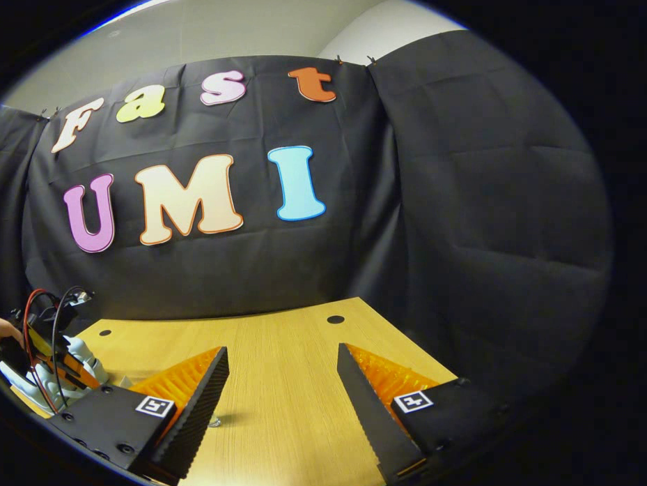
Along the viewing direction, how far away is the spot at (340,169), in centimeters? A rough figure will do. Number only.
82
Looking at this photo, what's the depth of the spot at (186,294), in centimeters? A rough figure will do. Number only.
64
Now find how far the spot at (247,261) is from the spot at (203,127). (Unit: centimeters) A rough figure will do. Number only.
61
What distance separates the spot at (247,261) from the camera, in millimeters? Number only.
706
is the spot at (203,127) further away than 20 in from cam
Yes.
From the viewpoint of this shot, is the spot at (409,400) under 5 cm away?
No.
